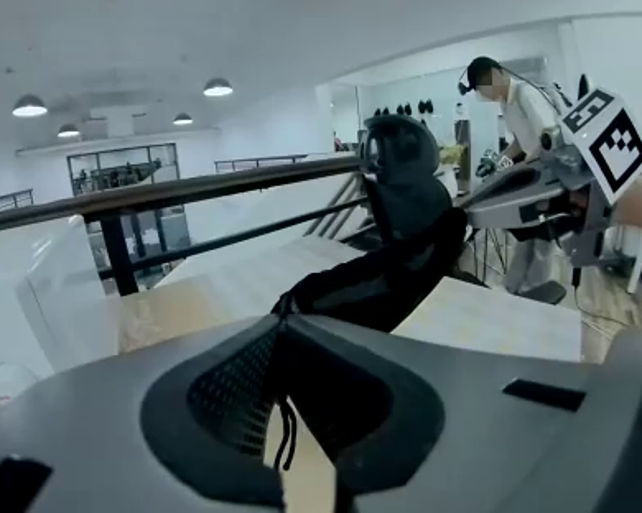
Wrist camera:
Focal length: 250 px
I'd like to know how much farther the spot at (86, 41) is than the spot at (96, 203) from where the camera is. Around 3.8 feet.
Guess how far the spot at (486, 300) is from the lens. Around 1.7 feet.
Length of the straight line joining the spot at (280, 153) and the spot at (486, 300)? Around 16.2 feet.
how far away is the spot at (237, 293) from the camera in this shot Around 1.9 feet.
